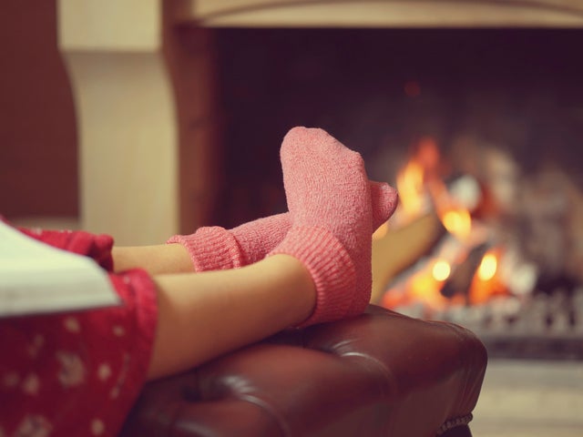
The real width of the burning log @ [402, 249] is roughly 0.08 metres.
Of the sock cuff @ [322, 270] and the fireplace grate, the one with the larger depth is the fireplace grate.
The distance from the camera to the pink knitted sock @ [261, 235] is 1.81 metres.
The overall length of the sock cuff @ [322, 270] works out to 0.12 metres.
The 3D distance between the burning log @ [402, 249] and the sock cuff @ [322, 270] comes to 1.23 metres.
